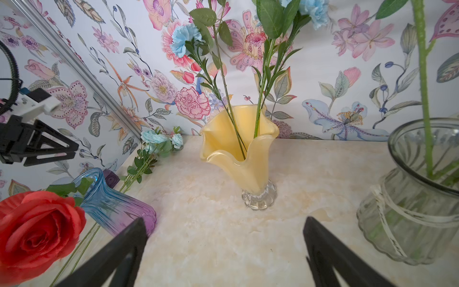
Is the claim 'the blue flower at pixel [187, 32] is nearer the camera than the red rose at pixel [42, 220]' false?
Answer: yes
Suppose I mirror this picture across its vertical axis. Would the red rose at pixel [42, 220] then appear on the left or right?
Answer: right
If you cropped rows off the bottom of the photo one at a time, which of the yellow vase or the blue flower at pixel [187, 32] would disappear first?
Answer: the yellow vase
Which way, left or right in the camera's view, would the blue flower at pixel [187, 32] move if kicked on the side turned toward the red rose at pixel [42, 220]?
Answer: right
